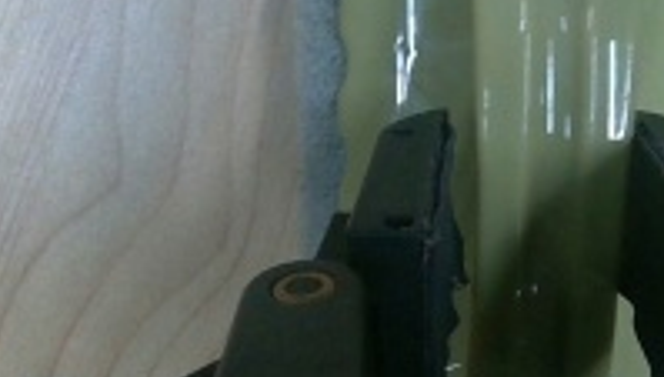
Q1. When you look at this picture and think about how far things are from the camera, which would you say is nearer, the spot at (11, 248) or the spot at (655, 48)?
A1. The closer one is the spot at (655, 48).

Q2. Find the distance between the spot at (622, 11) and the camera. [mm] Roughly is fine.
A2. Looks like 88 mm.

Q3. Which of these two is further from the camera: the spot at (65, 328), the spot at (572, 105)?
A3. The farther one is the spot at (65, 328).

